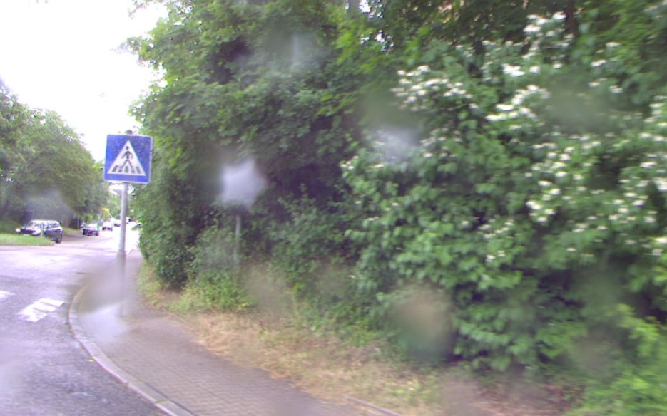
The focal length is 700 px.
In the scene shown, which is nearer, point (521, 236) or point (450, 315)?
point (521, 236)

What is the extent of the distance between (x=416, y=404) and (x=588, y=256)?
228 cm

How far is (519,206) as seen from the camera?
21.0 feet

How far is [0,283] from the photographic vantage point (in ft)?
57.2

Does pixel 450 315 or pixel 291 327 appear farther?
pixel 291 327

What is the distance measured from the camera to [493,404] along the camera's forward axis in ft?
22.2

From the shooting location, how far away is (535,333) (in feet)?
22.6

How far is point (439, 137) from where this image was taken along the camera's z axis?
6752 millimetres

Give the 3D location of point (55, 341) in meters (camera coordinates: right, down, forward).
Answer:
(-3.81, 1.77, 9.57)

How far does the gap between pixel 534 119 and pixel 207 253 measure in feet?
30.6

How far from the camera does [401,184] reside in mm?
7786

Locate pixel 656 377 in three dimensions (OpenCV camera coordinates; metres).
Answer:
(2.65, 1.33, 5.63)

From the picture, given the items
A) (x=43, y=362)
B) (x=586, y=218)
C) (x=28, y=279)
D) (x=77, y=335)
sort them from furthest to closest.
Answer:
(x=28, y=279), (x=77, y=335), (x=43, y=362), (x=586, y=218)

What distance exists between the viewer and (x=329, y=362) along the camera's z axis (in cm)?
861

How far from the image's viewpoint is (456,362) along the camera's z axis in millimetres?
7994

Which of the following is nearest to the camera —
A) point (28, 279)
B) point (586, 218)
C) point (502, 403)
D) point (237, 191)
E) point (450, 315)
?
point (586, 218)

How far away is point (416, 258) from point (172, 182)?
8388 mm

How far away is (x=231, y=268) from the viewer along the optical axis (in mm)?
12623

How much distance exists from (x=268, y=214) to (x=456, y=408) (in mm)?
6199

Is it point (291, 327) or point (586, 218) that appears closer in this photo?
point (586, 218)

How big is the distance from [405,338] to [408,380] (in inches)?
18.4

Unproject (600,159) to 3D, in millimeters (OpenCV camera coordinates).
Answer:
(2166, -376, 5753)

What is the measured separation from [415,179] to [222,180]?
7.56 meters
